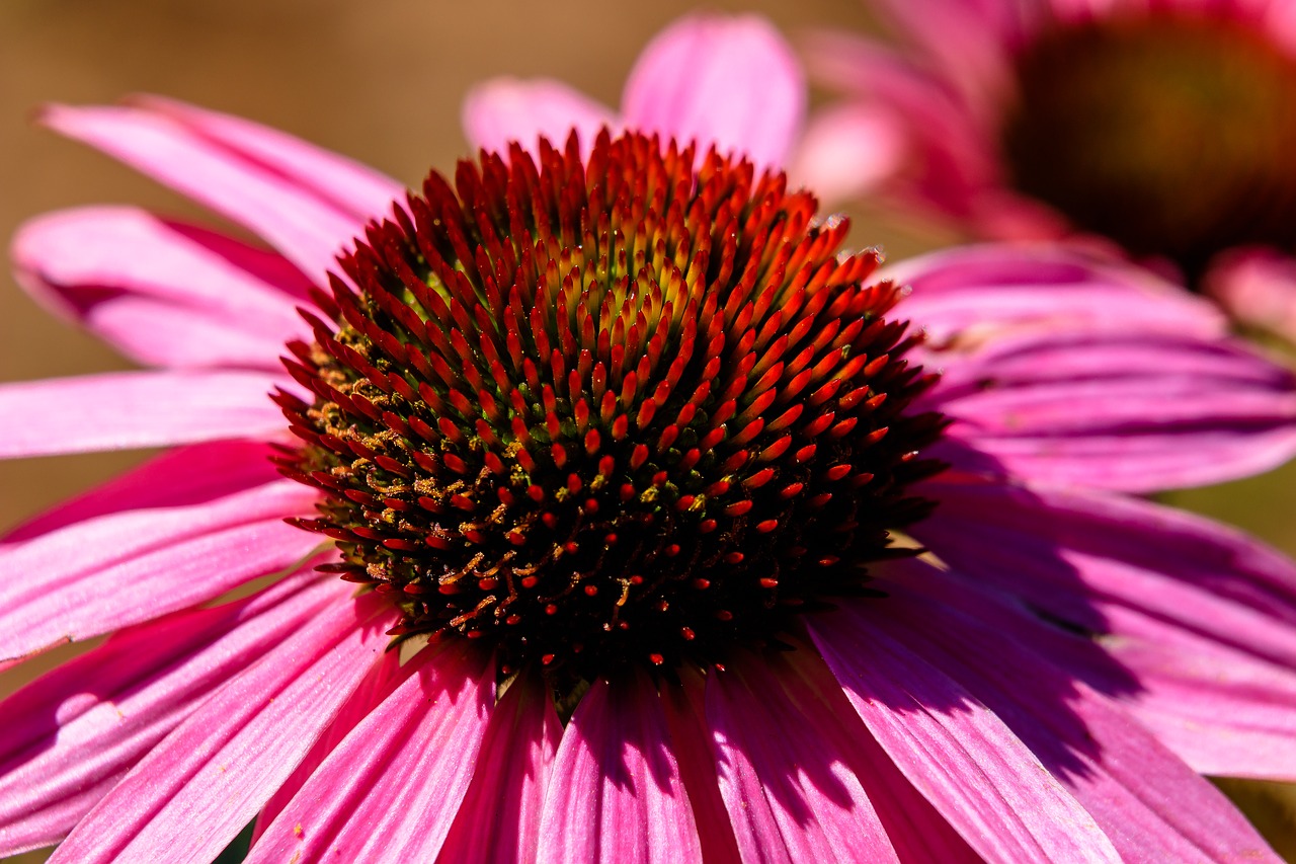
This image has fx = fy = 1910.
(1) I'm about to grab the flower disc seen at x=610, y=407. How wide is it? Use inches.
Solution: 1.3 inches
